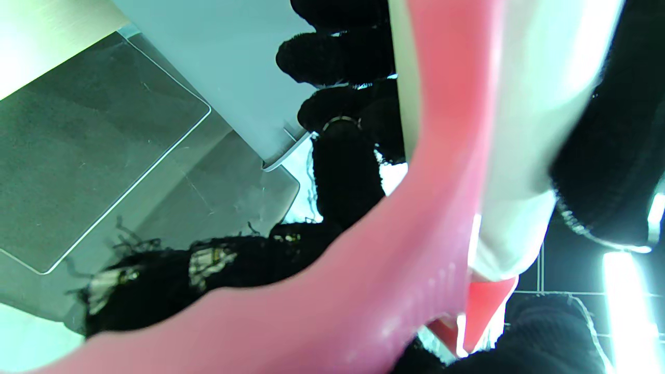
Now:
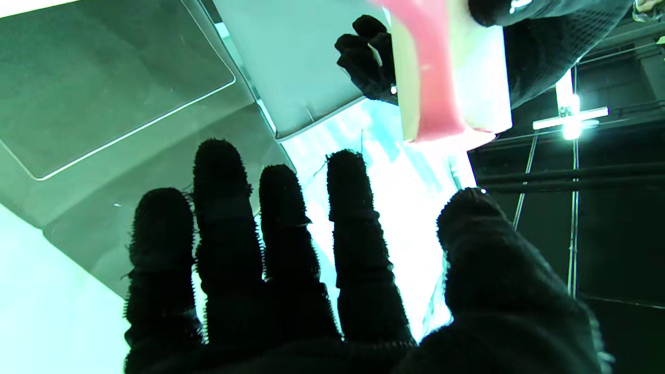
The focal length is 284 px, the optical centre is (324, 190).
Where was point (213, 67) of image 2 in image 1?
[184, 104]
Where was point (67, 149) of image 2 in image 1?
[64, 235]
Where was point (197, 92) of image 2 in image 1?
[175, 135]
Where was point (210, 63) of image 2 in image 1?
[180, 101]
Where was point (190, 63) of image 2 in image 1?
[160, 108]
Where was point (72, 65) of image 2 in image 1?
[43, 149]
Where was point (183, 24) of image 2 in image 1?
[141, 70]
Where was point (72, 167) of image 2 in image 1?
[73, 250]
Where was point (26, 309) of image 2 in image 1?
out of view
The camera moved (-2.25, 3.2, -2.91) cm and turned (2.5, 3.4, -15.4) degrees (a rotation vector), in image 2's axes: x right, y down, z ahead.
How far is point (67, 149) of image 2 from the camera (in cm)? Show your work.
Same point in image 1: (64, 235)
Lens distortion: small
Corrected for the turn = (64, 235) rotated by (-2.5, -3.4, 15.4) degrees = (26, 173)
Parallax in x = 26 − 67 = -41 px
Pixels from centre = 26 − 324 = -298 px
Depth = (focal length × move right − pixels from centre × move ahead) / parallax = (284 × (-2.25) − (-298) × (-2.91)) / (-41) = (-639 − 867.18) / (-41) = -1506.18 / (-41) = 36.7 cm
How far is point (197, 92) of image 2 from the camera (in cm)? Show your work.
Same point in image 1: (175, 135)
Lens distortion: small
Corrected for the turn = (175, 135) rotated by (-2.5, -3.4, 15.4) degrees = (174, 106)
Parallax in x = 174 − 197 = -23 px
Pixels from centre = 174 − 324 = -150 px
Depth = (focal length × move right − pixels from centre × move ahead) / parallax = (284 × (-2.25) − (-150) × (-2.91)) / (-23) = (-639 − 436.5) / (-23) = -1075.5 / (-23) = 46.8 cm
